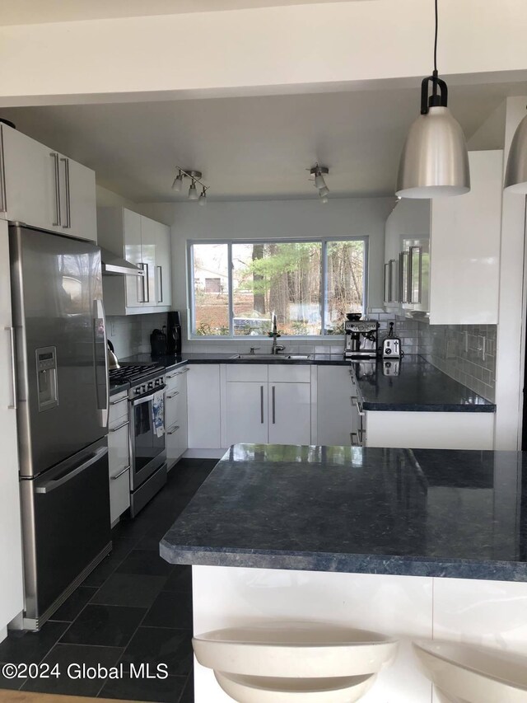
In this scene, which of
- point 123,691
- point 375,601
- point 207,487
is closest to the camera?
point 375,601

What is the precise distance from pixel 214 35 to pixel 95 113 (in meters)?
1.09

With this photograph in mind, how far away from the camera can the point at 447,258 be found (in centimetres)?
262

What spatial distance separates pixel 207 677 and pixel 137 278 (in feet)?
11.5

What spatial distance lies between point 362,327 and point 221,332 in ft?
4.91

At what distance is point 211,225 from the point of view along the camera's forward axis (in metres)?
5.32

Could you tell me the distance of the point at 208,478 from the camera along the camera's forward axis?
1.64 metres

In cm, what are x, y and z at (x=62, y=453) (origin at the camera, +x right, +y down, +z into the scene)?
(-97, 49, 253)

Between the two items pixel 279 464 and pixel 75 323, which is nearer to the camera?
pixel 279 464

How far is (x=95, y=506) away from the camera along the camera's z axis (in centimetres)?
287

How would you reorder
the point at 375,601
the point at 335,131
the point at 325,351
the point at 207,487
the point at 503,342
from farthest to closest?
1. the point at 325,351
2. the point at 335,131
3. the point at 503,342
4. the point at 207,487
5. the point at 375,601

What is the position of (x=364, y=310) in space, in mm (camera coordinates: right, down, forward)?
(1019, -416, 5273)

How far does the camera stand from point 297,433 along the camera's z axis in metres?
4.77

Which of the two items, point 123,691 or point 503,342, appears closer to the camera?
point 123,691

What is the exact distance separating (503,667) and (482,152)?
2.20m

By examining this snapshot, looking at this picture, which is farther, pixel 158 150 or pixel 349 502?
pixel 158 150

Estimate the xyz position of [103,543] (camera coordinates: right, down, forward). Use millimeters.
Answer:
(-917, 1098, 2990)

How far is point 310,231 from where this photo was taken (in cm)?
521

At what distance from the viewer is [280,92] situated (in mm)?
1940

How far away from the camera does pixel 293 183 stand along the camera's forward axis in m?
4.51

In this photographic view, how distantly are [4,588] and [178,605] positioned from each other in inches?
31.7

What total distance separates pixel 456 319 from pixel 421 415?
20.4 inches

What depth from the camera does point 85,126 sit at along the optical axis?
9.63 ft
